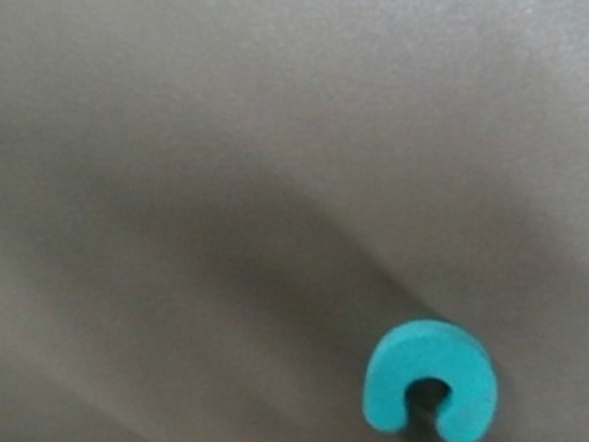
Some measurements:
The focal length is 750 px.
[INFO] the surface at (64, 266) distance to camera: 14.8cm.
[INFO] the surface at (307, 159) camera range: 13.7cm.
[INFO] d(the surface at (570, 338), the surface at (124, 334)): 8.6cm.
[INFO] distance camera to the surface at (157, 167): 14.1cm.
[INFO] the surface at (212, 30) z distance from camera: 13.4cm.
